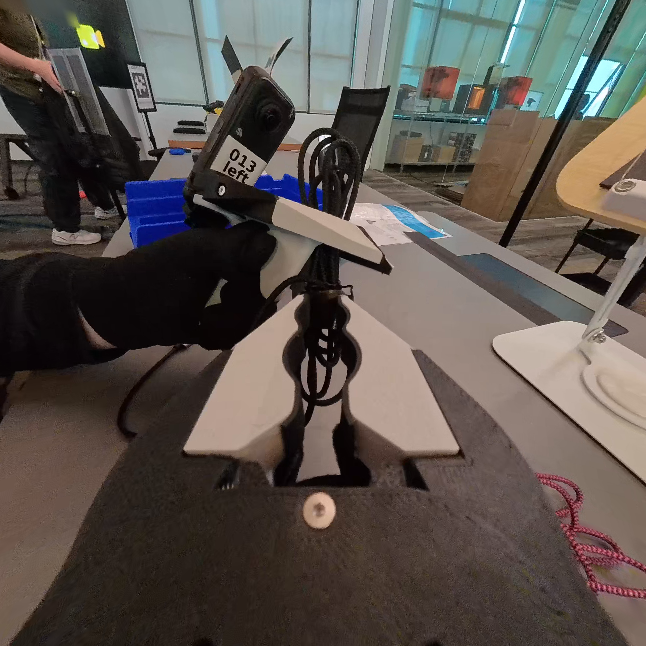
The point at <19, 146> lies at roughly 265.8 cm from the camera.
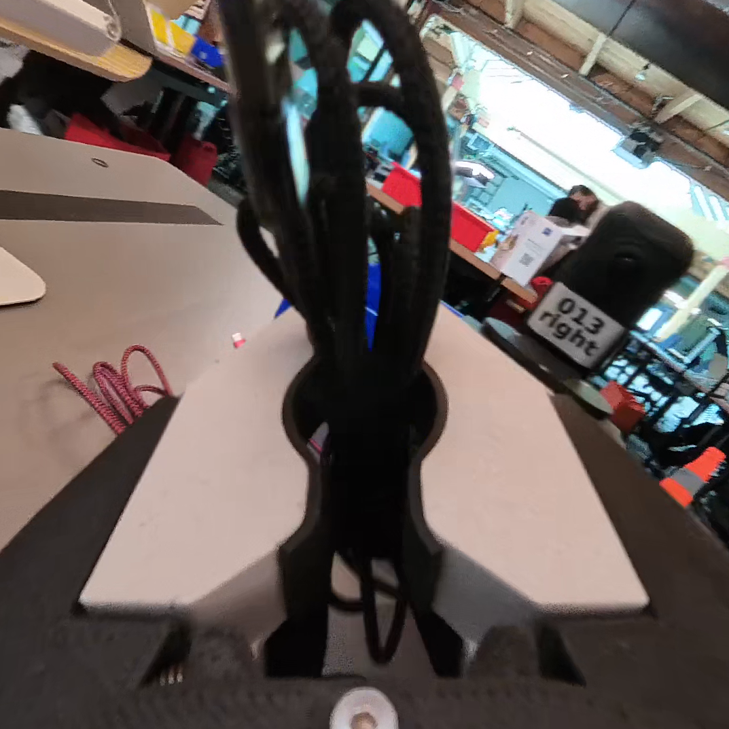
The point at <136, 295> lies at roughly 45.2 cm from the camera.
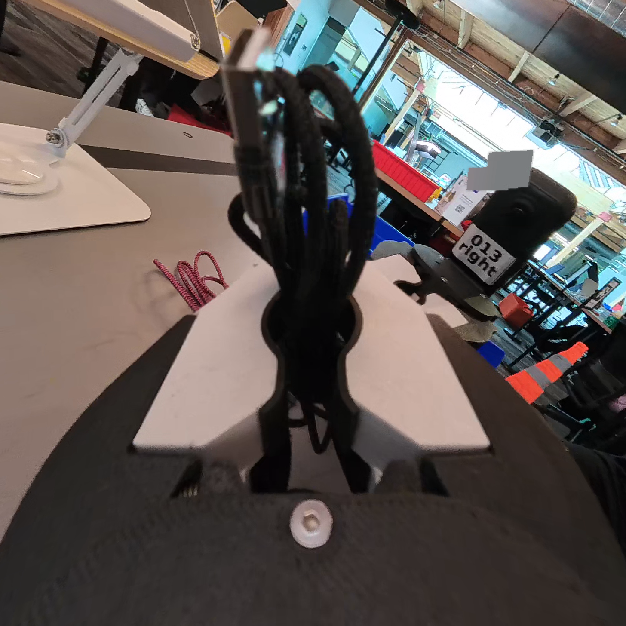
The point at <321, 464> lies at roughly 26.9 cm from the camera.
